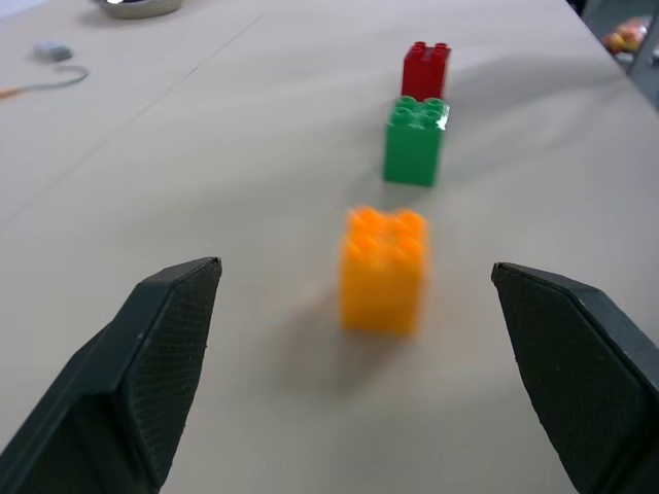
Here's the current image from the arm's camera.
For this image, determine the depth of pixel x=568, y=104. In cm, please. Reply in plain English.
30.6 centimetres.
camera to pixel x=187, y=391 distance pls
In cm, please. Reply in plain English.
Roughly 7.7 centimetres from the viewpoint.
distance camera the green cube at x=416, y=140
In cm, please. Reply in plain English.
Roughly 23.4 centimetres from the viewpoint.
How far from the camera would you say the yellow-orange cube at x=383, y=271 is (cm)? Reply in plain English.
Close to 14.9 centimetres.
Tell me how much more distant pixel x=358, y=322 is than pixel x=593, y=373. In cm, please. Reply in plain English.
Pixel x=358, y=322 sits 10.3 centimetres further back.
